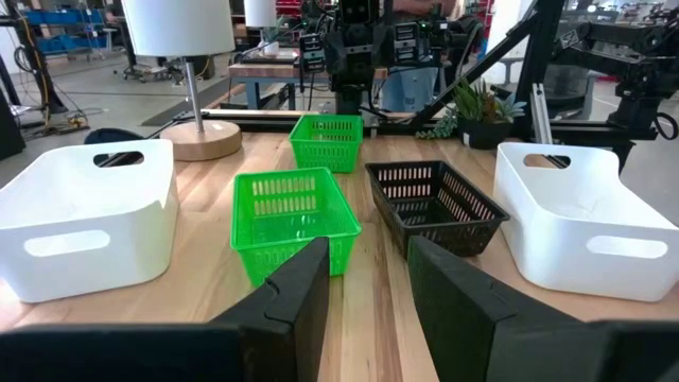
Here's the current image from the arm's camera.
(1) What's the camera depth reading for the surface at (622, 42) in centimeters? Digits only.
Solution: 68.6
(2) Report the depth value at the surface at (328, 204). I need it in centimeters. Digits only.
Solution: 41.5
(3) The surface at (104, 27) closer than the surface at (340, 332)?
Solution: no
